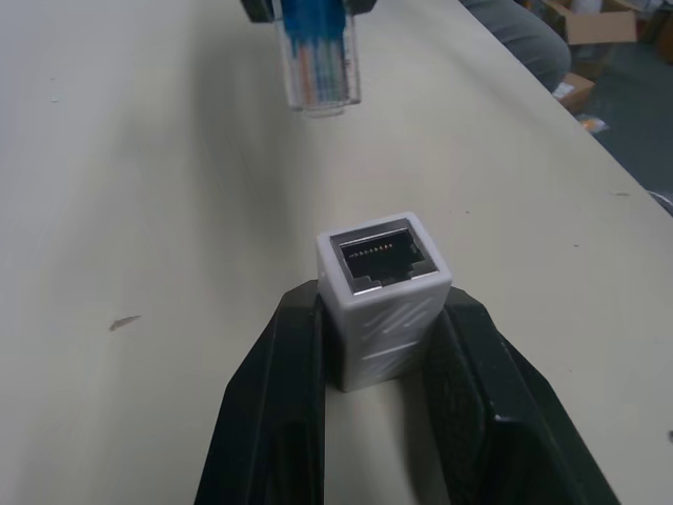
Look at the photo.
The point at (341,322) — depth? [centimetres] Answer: 7.2
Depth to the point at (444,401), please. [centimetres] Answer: 7.4
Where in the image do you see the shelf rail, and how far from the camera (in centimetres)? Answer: Not visible.
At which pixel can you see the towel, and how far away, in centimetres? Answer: Not in the image.
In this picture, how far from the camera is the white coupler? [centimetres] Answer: 6.9
